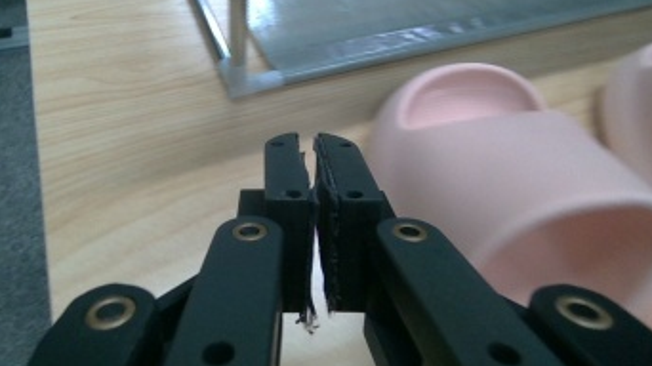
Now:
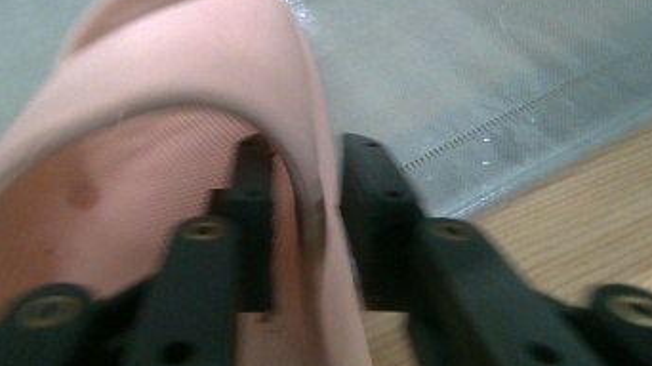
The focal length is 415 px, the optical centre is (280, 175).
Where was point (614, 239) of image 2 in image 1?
[587, 51]
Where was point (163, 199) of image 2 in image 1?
[383, 0]
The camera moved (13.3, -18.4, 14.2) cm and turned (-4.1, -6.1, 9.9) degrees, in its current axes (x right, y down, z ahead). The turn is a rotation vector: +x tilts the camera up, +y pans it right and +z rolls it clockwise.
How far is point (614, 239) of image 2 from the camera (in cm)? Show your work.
Same point in image 1: (587, 51)
Lens distortion: small
Without the rotation = (587, 51) rotated by (4.1, 6.1, -9.9) degrees = (640, -57)
Shift in y = -57 − 239 = -296 px
Pixels from centre = -57 − 175 = -232 px
Depth = (focal length × move down − pixels from centre × move ahead) / shift = (415 × (-18.4) − (-232) × 14.2) / (-296) = (-7636 − (-3294.4)) / (-296) = -4341.6 / (-296) = 14.7 cm
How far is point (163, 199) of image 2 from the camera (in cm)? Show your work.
Same point in image 1: (383, 0)
Lens distortion: small
Without the rotation = (383, 0) rotated by (4.1, 6.1, -9.9) degrees = (399, -62)
Shift in y = -62 − 199 = -261 px
Pixels from centre = -62 − 175 = -237 px
Depth = (focal length × move down − pixels from centre × move ahead) / shift = (415 × (-18.4) − (-237) × 14.2) / (-261) = (-7636 − (-3365.4)) / (-261) = -4270.6 / (-261) = 16.4 cm
